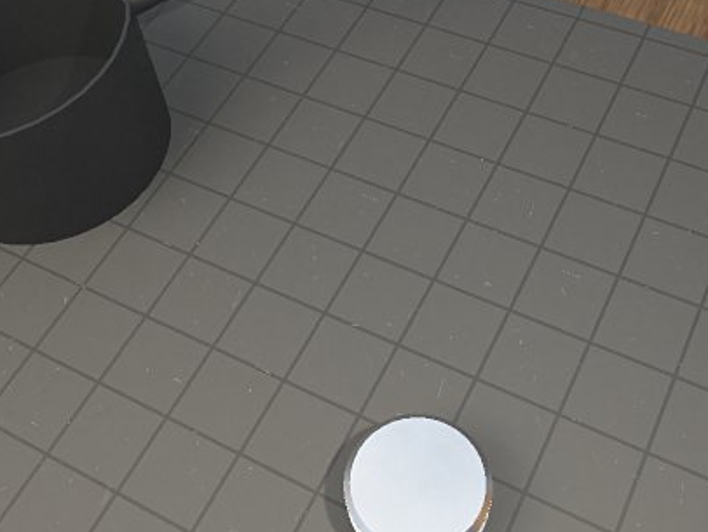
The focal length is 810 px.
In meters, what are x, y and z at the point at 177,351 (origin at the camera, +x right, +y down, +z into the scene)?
(-0.120, 0.058, 0.549)

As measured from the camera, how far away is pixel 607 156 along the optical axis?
0.611m

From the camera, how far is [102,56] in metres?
0.698

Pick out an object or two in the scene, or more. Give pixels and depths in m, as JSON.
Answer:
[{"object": "can", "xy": [417, 491], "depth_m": 0.451}, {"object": "pot", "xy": [21, 61], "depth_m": 0.698}]

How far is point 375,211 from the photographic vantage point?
599mm

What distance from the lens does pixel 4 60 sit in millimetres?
690

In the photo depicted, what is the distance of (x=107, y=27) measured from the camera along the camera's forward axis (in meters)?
0.662

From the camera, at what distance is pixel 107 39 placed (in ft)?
2.218

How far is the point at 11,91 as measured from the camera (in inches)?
27.04

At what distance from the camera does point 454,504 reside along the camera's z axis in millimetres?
445
